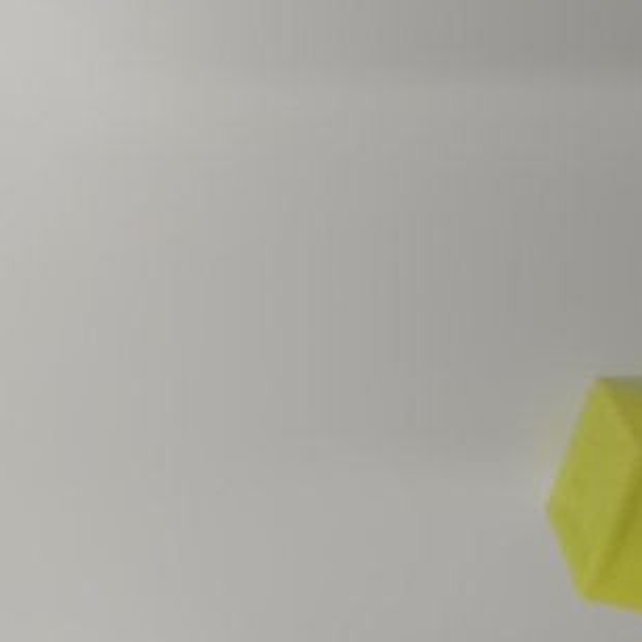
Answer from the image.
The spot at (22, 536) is 0 millimetres above the table.
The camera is 340 millimetres above the table.
